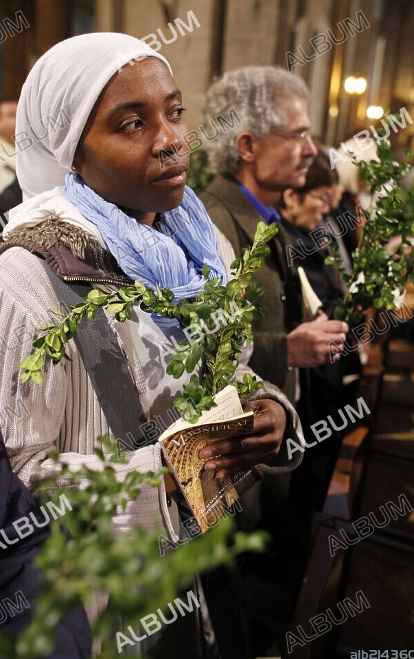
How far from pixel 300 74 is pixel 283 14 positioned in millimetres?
3173

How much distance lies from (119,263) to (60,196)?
0.20 metres

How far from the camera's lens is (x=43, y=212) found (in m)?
1.16

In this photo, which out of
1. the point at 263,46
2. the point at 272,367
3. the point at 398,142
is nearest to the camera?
the point at 272,367

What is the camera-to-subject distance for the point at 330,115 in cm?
1135

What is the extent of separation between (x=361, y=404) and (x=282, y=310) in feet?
2.11

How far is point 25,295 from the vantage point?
3.41 ft

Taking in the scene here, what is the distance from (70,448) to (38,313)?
301 millimetres

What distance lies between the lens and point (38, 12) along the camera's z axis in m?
5.54

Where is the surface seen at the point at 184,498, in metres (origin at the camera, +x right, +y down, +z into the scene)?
(-0.05, 0.36, 1.16)

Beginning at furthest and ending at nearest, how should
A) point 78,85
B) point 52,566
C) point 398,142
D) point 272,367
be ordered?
point 398,142 → point 272,367 → point 78,85 → point 52,566

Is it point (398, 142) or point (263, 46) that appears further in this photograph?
point (398, 142)

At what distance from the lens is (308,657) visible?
1181 millimetres

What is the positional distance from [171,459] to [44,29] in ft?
19.3

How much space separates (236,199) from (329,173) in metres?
1.15

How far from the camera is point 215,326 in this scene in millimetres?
1124

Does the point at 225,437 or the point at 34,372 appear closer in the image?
the point at 34,372

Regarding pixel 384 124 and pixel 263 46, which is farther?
pixel 263 46

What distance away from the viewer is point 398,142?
76.0ft

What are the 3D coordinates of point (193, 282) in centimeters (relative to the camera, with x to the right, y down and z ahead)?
(-3, -11, 123)

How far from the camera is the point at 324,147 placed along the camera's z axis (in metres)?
3.59

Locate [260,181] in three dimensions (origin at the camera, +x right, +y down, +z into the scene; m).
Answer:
(0.22, -0.62, 2.28)

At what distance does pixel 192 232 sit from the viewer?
1.32 m
